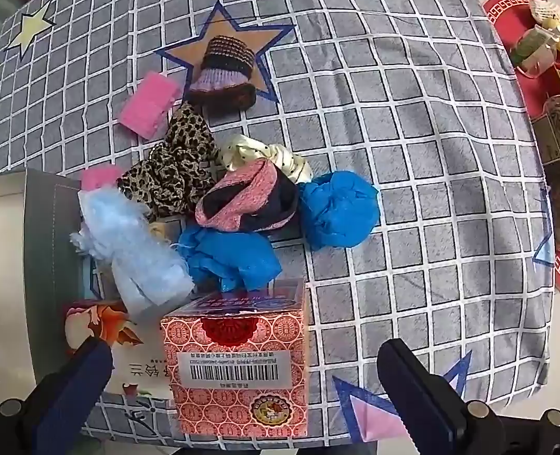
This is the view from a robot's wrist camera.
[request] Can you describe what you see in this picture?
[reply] A pile of scrunchies, crumpled blue plastic, pink pieces and other soft items lies beside boxes on a grey checked cloth with star shapes, with two dark gripper fingers at the bottom.
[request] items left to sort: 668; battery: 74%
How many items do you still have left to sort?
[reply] 668 items
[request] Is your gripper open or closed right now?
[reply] My gripper is open.
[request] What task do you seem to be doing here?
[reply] Probably sorting or tidying small soft items
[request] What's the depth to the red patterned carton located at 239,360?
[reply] 15 cm.
